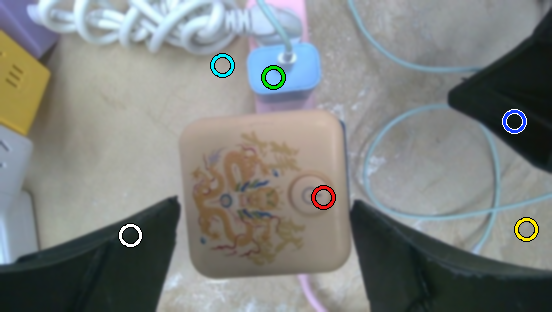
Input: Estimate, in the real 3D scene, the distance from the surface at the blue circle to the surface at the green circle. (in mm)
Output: 134
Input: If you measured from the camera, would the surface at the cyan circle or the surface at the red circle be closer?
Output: surface at the red circle
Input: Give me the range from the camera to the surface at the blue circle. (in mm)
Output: 150
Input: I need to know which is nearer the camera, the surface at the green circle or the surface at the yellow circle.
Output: surface at the green circle
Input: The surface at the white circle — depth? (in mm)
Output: 95
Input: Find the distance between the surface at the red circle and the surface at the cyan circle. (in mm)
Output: 179
